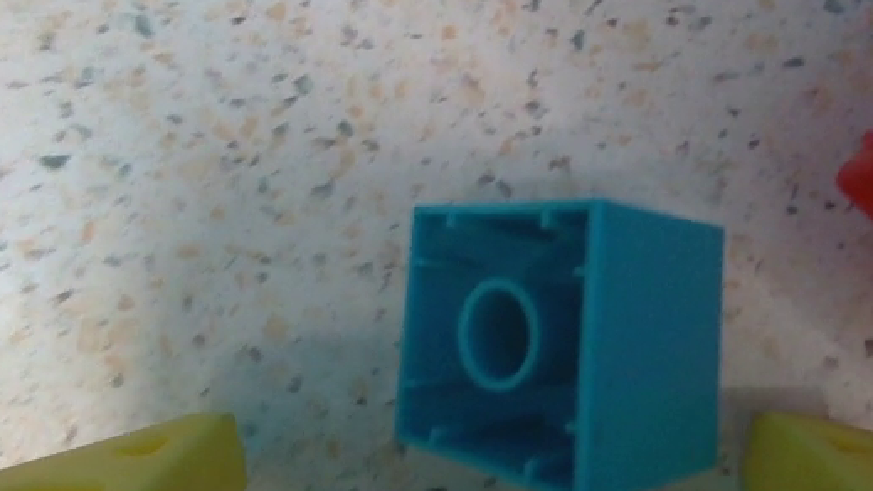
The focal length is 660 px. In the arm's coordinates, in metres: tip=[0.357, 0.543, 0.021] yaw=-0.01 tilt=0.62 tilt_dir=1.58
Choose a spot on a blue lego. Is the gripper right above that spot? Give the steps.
Blue lego: pixel (559, 352)
Spot straight below the gripper: (491, 444)
Error right in the image ~ 0.008 m
Error up in the image ~ 0.014 m
Image right, in the arm's axes = (cos(yaw), sin(yaw)) = (cos(-0.01), sin(-0.01)) = (1.000, -0.010)
Image up, in the arm's axes = (-sin(yaw), cos(yaw)) = (0.010, 1.000)
Move = error right * image right + error up * image up = 0.008 * (1.000, -0.010) + 0.014 * (0.010, 1.000) = (0.008, 0.014) m
Goal = tip + move = (0.357, 0.543) + (0.008, 0.014) = (0.365, 0.557) m
Length of the move = sqrt(0.008**2 + 0.014**2) = 0.016 m
Lined up (within 0.02 m)? 0.016 < 0.02, so yes
